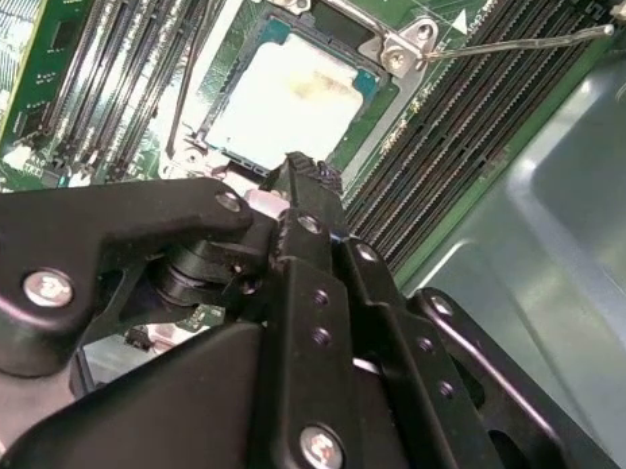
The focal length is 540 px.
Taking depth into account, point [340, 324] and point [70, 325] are 1.7 inches apart.
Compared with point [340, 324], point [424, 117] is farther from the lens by 4.6 inches.
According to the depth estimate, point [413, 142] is 8.3 inches from the camera.
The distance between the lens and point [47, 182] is 8.3 inches.
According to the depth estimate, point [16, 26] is 6.9 inches from the camera.
